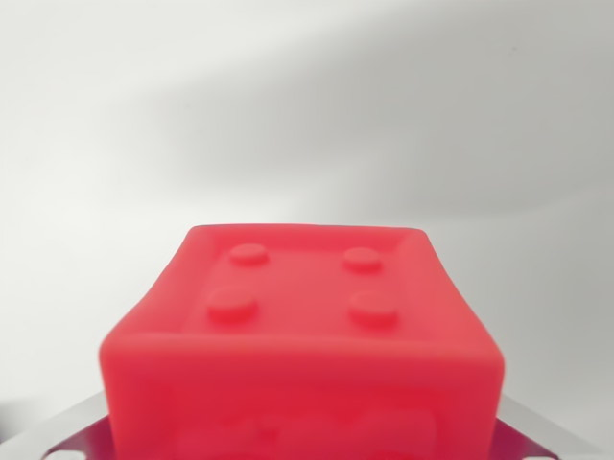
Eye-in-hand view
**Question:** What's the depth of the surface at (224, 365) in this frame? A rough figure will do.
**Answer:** Close to 7 centimetres.

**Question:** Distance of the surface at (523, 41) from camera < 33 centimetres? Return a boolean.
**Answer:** true

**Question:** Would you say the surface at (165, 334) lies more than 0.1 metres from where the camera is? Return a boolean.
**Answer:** false

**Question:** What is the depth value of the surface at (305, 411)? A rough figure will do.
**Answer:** It's roughly 7 centimetres from the lens.

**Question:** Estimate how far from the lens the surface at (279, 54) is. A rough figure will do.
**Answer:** Roughly 19 centimetres.

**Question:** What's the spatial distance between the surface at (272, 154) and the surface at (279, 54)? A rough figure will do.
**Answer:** My estimate is 4 centimetres.

